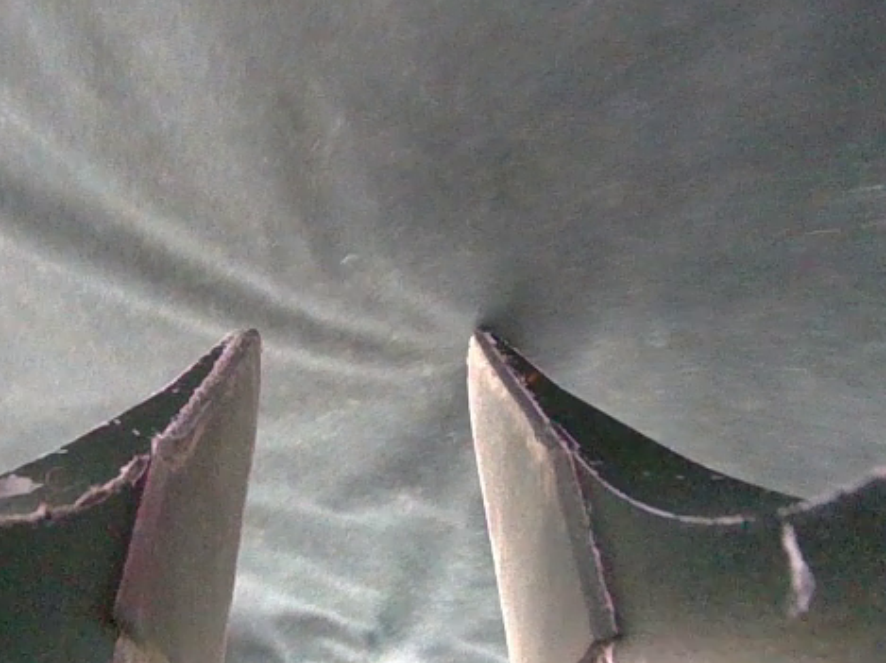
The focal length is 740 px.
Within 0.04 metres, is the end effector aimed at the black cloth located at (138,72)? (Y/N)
N
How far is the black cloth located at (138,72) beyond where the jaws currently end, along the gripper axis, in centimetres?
Roughly 4 centimetres.
